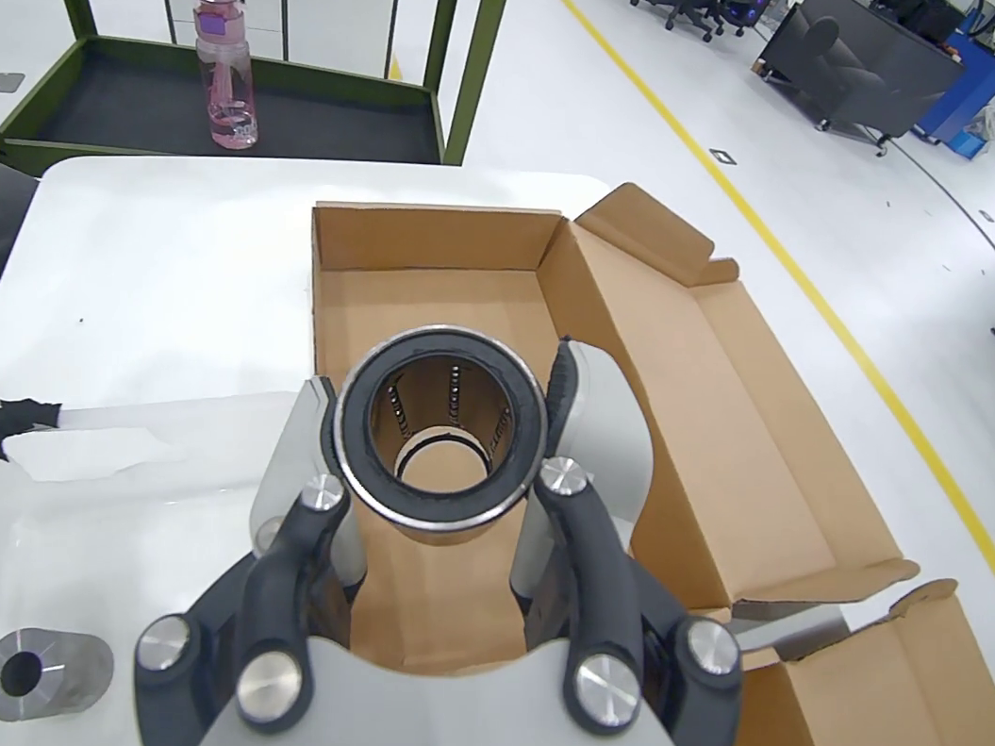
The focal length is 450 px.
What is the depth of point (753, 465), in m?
0.357
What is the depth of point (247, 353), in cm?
34.2
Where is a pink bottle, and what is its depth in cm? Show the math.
Position in the image: (224, 55)
Edge pixels: (202, 72), (251, 64)
Apparent size = √((251 − 202)² + (72 − 64)²) = 50 px
True size ≈ 7.4 cm
Distance from the camera = focal length × true size / apparent size = 450 × 7.4 / 50 = 66.6 cm
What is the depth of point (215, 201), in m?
0.417
